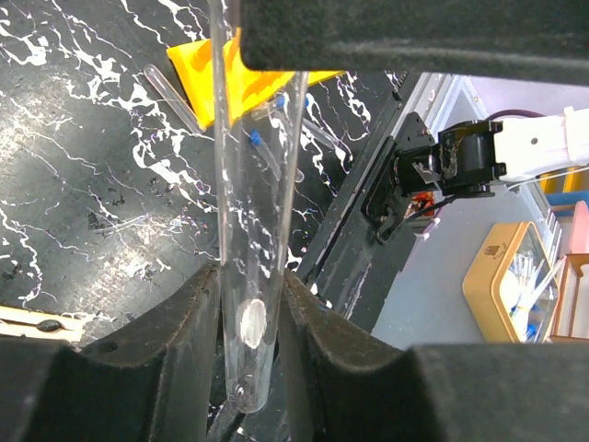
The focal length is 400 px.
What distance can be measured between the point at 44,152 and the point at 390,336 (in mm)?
464

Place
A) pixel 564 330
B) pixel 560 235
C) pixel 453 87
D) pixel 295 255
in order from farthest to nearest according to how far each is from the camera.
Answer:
pixel 564 330, pixel 560 235, pixel 453 87, pixel 295 255

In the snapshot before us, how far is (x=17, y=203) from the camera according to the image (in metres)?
0.272

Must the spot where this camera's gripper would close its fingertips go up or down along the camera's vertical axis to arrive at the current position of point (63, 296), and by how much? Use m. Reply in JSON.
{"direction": "down", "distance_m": 0.040}

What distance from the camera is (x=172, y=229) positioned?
1.159 feet

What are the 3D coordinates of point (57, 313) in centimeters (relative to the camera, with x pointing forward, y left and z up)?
(28.5, 18.1, -7.1)

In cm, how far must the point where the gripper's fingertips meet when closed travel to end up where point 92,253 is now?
21.4

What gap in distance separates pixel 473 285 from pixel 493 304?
0.039 m

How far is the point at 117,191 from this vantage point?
1.056 ft

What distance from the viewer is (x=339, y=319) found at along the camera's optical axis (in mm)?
96

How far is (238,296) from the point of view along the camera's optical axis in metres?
0.124

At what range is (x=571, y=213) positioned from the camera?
8.101ft

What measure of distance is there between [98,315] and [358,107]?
406 millimetres

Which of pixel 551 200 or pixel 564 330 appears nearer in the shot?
pixel 564 330

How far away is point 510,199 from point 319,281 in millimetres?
536

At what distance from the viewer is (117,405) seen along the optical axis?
1.77 inches

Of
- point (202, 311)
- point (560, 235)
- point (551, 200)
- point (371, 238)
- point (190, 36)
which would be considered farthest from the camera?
point (551, 200)

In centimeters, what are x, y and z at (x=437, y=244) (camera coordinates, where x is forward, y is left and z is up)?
(64.3, -22.0, -3.7)

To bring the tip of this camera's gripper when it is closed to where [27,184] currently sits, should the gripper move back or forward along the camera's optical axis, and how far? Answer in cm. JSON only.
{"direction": "forward", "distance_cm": 12.9}

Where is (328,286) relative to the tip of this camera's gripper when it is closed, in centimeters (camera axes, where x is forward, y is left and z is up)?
(33.4, -5.8, -5.9)

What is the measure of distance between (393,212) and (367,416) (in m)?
0.525

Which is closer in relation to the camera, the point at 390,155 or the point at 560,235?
the point at 390,155

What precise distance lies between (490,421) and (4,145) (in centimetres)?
33.6

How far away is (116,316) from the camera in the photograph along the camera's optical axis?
0.314 meters

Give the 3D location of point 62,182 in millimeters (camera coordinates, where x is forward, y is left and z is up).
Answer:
(294, 182, 30)

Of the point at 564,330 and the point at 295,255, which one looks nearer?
the point at 295,255

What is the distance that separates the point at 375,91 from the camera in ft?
1.869
